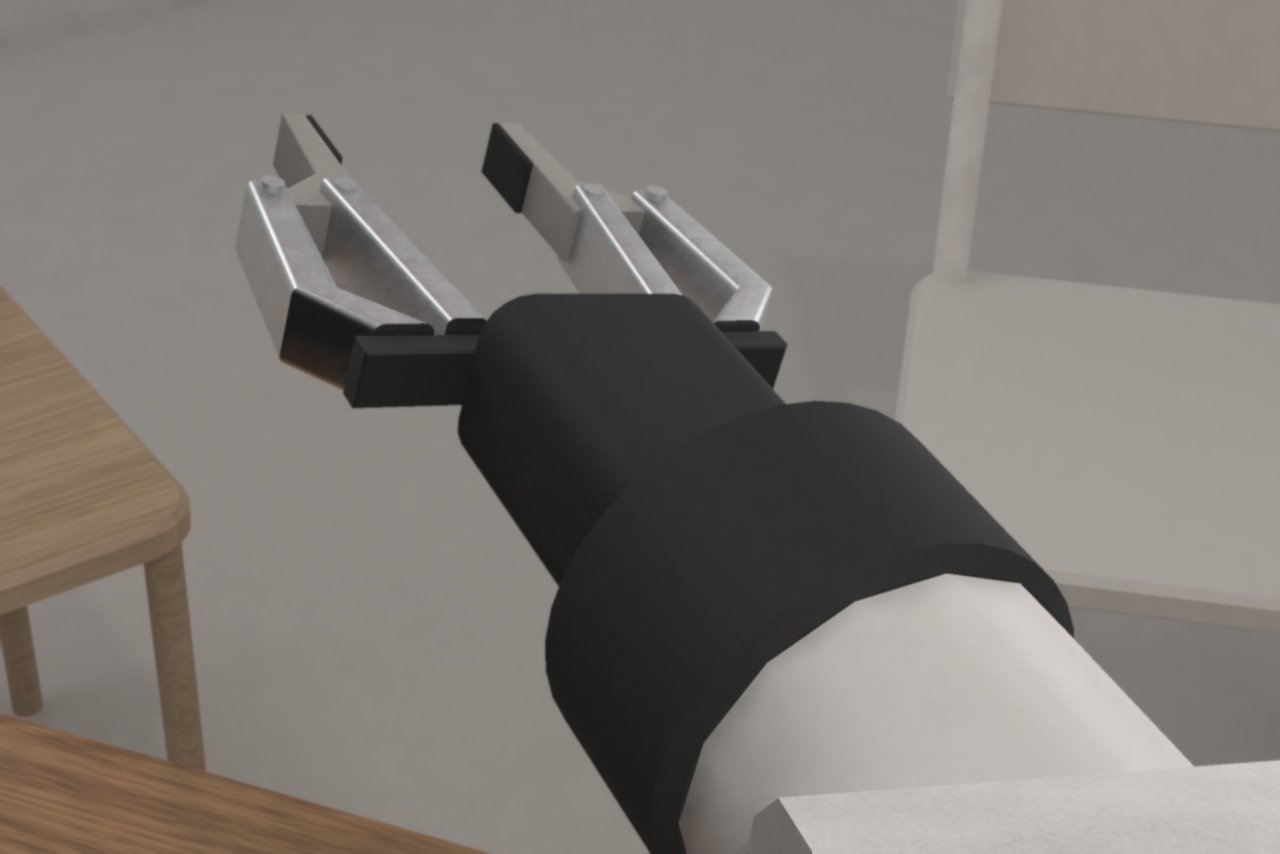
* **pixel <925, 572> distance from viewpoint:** 0.304 m.
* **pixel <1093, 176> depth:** 3.004 m.
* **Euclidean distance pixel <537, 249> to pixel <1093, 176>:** 0.798 m.
